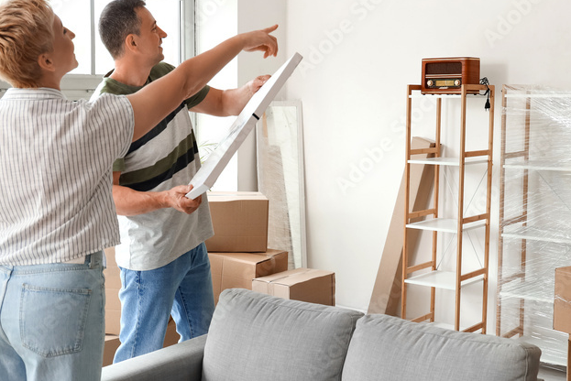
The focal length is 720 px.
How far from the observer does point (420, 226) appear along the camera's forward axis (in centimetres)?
372

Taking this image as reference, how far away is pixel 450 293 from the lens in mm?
4008

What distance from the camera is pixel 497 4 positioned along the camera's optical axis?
3668 mm

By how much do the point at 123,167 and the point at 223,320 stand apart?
575 millimetres

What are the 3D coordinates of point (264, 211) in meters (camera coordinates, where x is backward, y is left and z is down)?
(-3.56, 0.10, 0.10)

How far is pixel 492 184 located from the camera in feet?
12.3

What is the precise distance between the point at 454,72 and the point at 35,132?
267 centimetres

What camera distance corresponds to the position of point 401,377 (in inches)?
74.3

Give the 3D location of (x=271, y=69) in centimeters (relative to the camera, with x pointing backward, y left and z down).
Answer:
(-444, 8, -75)

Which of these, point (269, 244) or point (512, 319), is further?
point (269, 244)

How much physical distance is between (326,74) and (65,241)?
10.6 ft

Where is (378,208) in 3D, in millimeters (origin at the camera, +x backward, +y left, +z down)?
(-4247, -543, 104)

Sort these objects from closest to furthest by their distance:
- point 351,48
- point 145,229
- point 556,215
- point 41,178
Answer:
point 41,178 < point 145,229 < point 556,215 < point 351,48

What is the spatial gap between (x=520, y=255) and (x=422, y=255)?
24.3 inches

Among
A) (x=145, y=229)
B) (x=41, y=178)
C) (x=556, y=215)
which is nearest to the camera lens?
(x=41, y=178)

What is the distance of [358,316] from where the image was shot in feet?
6.91

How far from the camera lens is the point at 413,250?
4164 mm

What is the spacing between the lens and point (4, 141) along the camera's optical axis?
4.26ft

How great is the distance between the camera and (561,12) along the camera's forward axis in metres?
3.48

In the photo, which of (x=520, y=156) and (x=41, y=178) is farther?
(x=520, y=156)

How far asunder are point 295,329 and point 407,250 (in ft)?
6.47

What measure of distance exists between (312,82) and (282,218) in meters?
0.86
